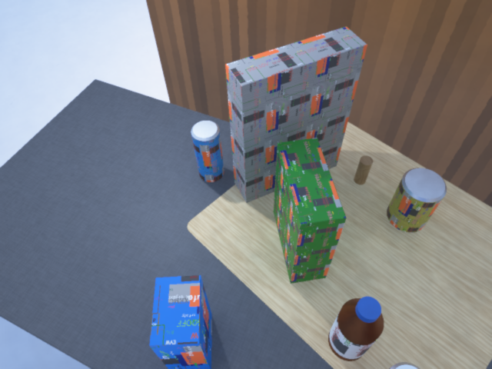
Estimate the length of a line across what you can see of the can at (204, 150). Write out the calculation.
Actual size ~ 5.1 cm
Opposite edges: (195, 152), (222, 149)
Size in pixels = sqrt((222 - 195)**2 + (152 - 149)**2) = 27 px
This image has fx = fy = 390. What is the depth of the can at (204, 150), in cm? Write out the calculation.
Depth = focal length * actual size / size in pixels = 390 * 5.1 / 27 = 73.7 cm
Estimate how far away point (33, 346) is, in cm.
128.7
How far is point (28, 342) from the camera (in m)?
1.29
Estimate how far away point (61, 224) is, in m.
0.77
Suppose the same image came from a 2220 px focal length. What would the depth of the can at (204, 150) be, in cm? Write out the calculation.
Depth = focal length * actual size / size in pixels = 2220 * 5.1 / 27 = 419.3 cm
